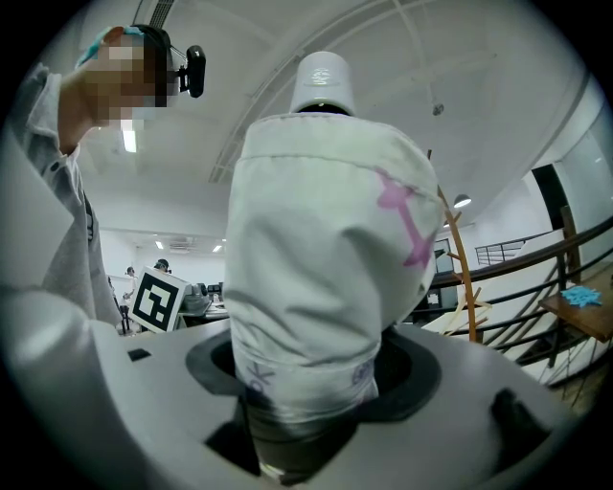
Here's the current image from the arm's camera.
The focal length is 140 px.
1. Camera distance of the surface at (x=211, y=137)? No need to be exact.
roughly 6 ft
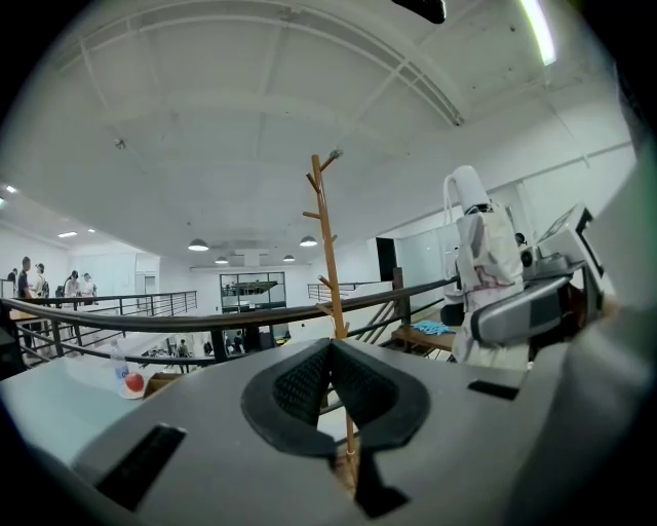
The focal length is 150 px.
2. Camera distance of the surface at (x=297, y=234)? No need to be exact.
roughly 19 ft
